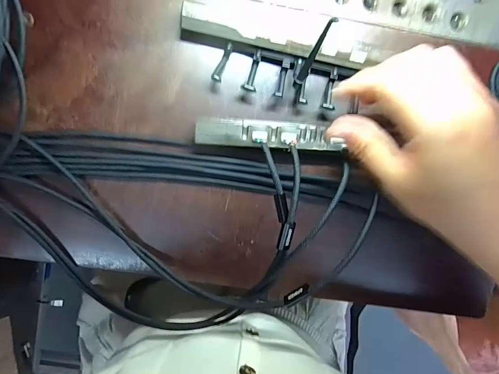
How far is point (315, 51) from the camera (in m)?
0.219
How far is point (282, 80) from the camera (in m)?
0.252
